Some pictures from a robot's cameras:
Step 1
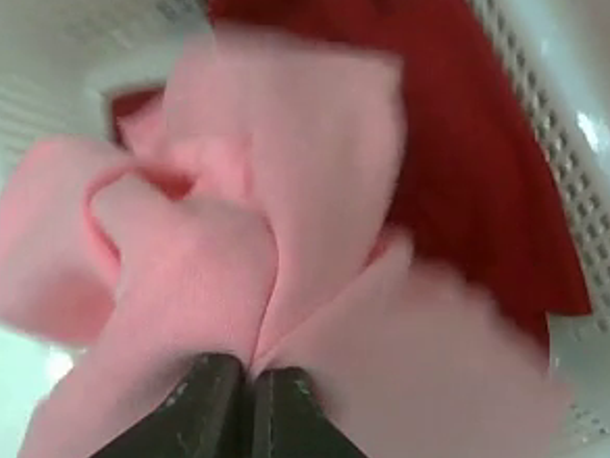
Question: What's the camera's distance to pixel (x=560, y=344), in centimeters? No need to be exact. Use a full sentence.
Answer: The camera is separated from pixel (x=560, y=344) by 43cm.

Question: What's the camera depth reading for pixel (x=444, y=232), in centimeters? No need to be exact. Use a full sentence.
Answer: The distance from the camera to pixel (x=444, y=232) is 41cm.

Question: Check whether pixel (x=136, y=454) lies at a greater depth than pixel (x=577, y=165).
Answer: No

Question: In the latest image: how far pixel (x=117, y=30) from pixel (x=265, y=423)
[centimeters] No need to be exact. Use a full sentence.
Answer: The actual distance between pixel (x=117, y=30) and pixel (x=265, y=423) is close to 42cm.

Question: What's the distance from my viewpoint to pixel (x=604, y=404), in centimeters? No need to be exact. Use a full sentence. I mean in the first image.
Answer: The estimated depth of pixel (x=604, y=404) from the camera is 37cm.

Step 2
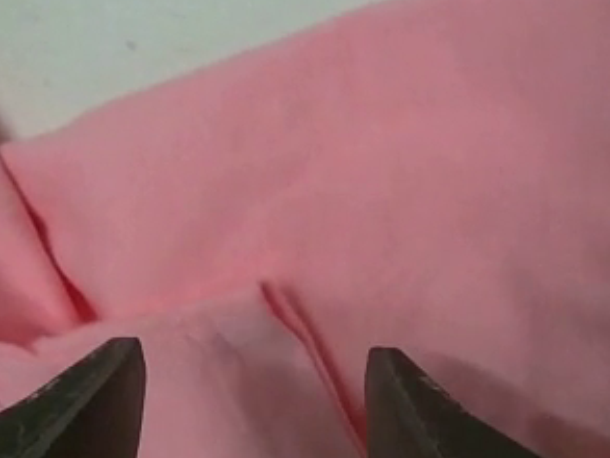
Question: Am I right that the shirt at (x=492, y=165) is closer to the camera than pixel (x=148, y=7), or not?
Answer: Yes

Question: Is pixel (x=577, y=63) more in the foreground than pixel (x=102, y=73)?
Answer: Yes

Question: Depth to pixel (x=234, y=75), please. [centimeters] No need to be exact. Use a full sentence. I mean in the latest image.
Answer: The camera is separated from pixel (x=234, y=75) by 18cm.

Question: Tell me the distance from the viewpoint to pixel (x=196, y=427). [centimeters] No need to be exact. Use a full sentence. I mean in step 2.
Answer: The depth at pixel (x=196, y=427) is 18cm.

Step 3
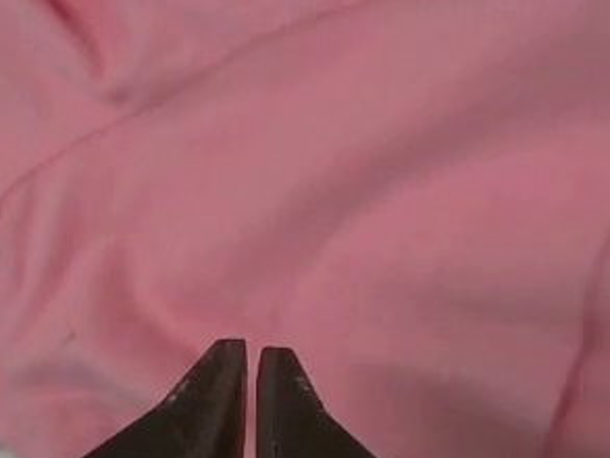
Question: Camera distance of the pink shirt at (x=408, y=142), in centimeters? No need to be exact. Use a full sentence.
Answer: Measured from the camera, the pink shirt at (x=408, y=142) is 20cm away.

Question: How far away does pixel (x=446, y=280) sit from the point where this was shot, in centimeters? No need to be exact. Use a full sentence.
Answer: As far as I can tell, pixel (x=446, y=280) is 19cm from the camera.

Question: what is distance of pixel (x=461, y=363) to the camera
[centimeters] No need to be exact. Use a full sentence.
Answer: Looking through the camera, pixel (x=461, y=363) is about 20cm away.

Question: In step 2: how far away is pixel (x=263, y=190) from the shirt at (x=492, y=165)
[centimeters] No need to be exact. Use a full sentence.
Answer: The vector from the shirt at (x=492, y=165) to pixel (x=263, y=190) has a length of 5cm.

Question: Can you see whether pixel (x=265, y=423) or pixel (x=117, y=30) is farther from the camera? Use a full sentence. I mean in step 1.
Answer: Between pixel (x=265, y=423) and pixel (x=117, y=30), the greater distance from the camera belongs to pixel (x=117, y=30).

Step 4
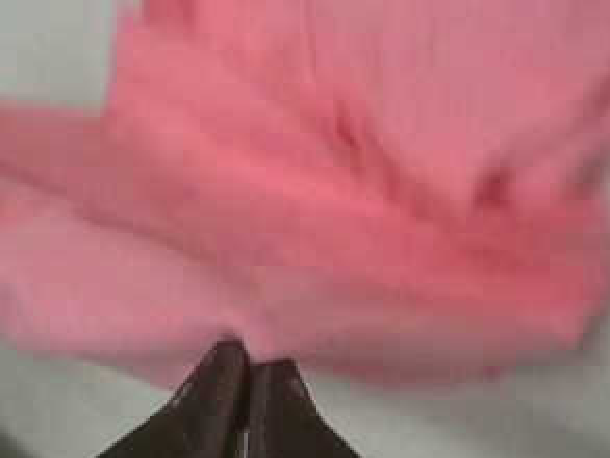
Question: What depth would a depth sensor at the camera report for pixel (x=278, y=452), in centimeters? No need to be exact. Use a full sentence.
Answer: The depth at pixel (x=278, y=452) is 9cm.

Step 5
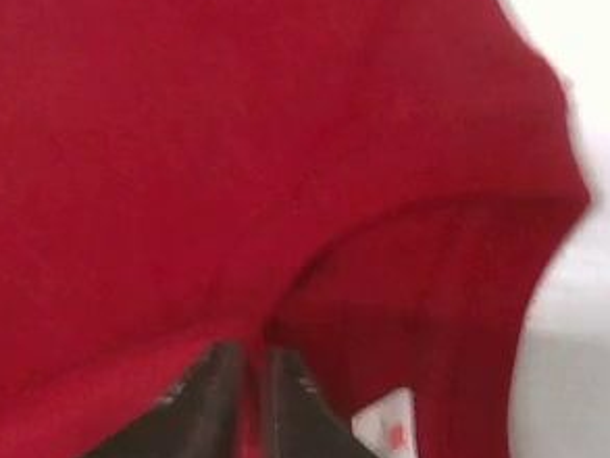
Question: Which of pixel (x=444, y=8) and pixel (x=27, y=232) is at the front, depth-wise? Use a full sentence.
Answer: Depth-wise, of pixel (x=444, y=8) and pixel (x=27, y=232), the nearer is pixel (x=444, y=8).

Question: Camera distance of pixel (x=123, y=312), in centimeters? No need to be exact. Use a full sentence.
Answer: Measured from the camera, pixel (x=123, y=312) is 22cm away.

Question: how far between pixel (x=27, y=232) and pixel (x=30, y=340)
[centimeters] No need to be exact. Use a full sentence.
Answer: The direct distance between pixel (x=27, y=232) and pixel (x=30, y=340) works out to 3cm.

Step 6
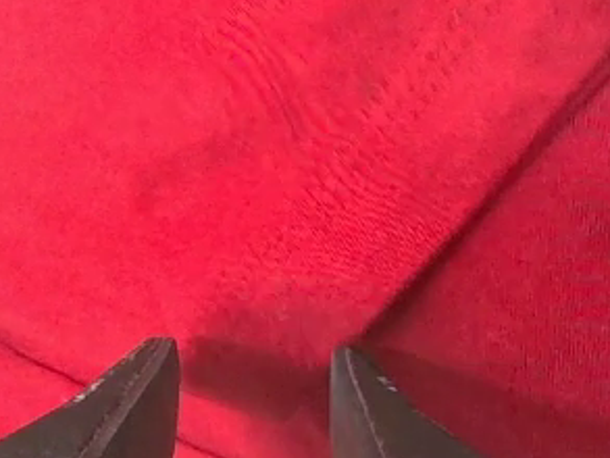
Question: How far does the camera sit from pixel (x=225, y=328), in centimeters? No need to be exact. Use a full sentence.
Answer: Seen from the camera, pixel (x=225, y=328) lies at a depth of 16cm.

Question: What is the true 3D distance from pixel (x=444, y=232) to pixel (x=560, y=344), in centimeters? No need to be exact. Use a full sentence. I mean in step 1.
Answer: The estimated distance from pixel (x=560, y=344) to pixel (x=444, y=232) is 9cm.

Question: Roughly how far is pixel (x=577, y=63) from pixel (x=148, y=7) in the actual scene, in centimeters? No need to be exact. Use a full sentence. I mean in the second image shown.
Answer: The Euclidean distance from pixel (x=577, y=63) to pixel (x=148, y=7) measures 11cm.

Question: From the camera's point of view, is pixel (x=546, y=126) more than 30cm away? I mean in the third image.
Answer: No

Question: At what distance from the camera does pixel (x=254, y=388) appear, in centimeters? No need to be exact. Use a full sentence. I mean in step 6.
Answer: Pixel (x=254, y=388) has a depth from the camera of 17cm.

